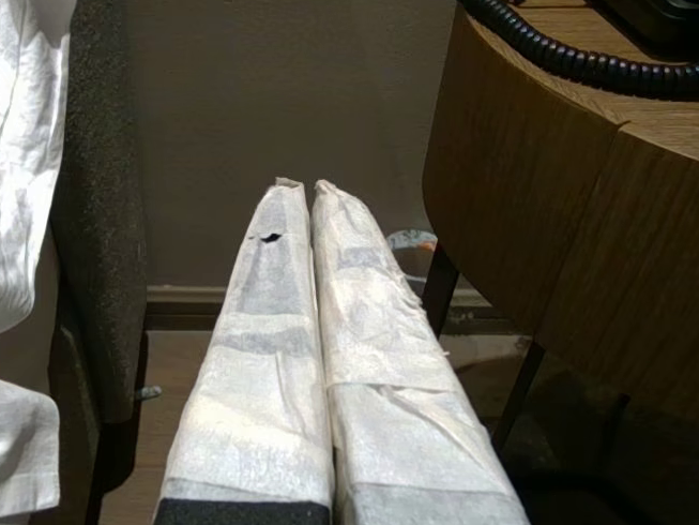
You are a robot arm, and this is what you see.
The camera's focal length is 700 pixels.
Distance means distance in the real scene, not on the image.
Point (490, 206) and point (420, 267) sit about 0.48 metres from each other.
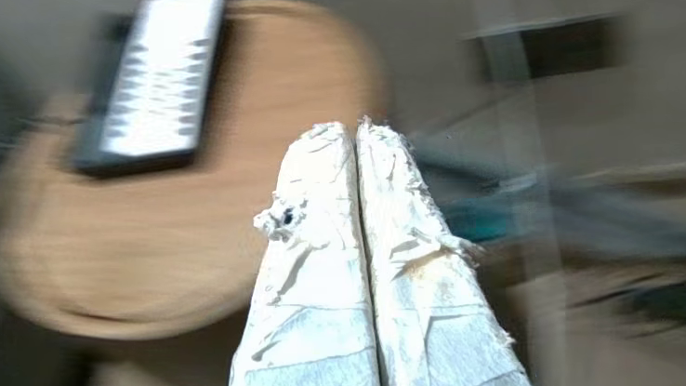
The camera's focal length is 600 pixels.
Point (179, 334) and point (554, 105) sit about 0.66 metres from each other.
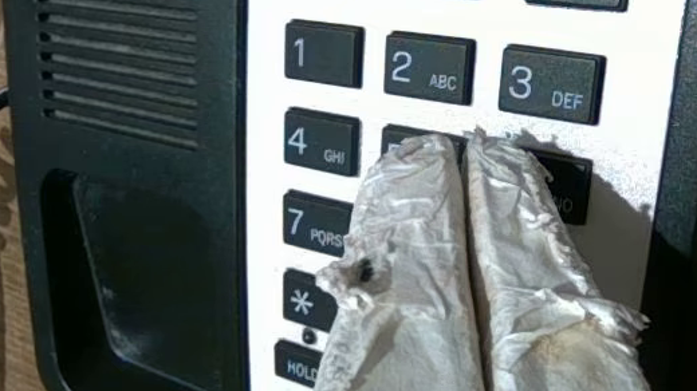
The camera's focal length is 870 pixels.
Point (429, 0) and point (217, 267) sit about 0.07 metres from each other.
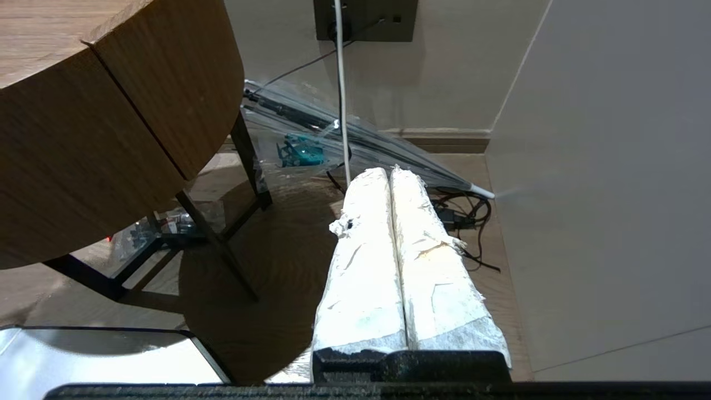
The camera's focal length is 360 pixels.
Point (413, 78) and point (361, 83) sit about 0.11 metres from each other.
